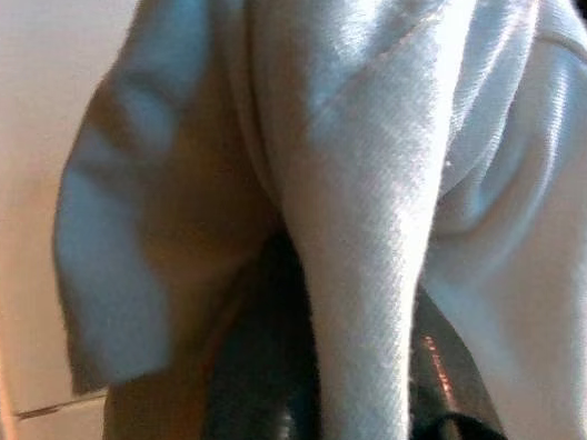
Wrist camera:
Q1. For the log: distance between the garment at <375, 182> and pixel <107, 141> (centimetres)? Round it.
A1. 5 cm

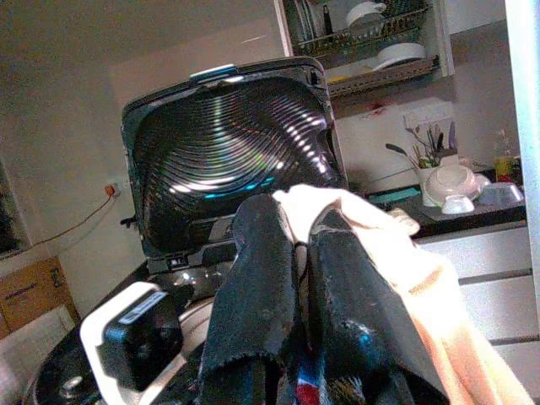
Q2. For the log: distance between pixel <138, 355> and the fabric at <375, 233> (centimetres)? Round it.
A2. 14 cm

